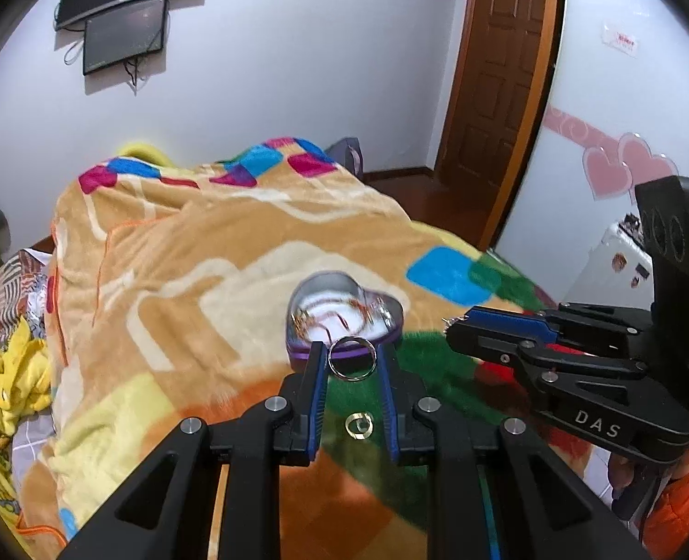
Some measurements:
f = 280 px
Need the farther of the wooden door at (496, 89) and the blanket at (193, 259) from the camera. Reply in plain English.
The more distant is the wooden door.
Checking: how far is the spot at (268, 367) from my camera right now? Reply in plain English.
Roughly 8.5 inches.
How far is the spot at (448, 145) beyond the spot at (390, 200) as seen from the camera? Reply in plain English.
49.6 inches.
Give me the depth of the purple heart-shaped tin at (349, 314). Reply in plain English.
It's about 9.7 inches away.
